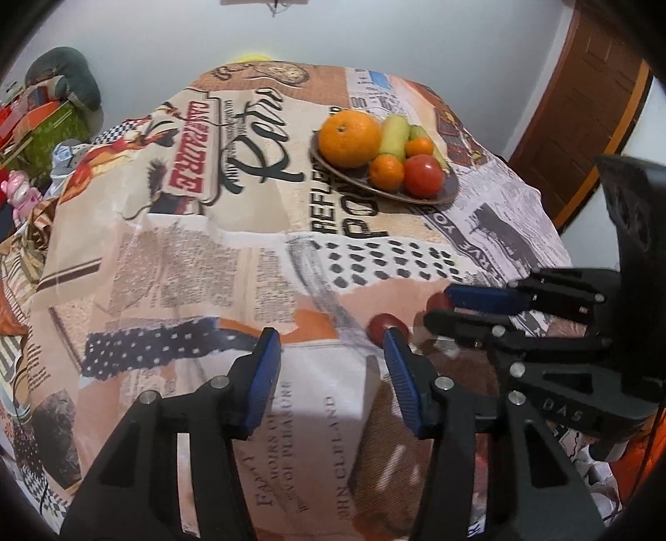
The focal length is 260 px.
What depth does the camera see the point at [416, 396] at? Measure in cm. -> That's 7.4cm.
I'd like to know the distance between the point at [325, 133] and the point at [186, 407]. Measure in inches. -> About 10.2in apart.
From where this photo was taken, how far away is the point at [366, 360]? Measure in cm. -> The point at [366, 360] sits about 14.7cm away.
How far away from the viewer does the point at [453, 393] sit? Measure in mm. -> Maybe 69mm.
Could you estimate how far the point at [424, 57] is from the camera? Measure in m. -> 1.042m or so.
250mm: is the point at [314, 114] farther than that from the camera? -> yep
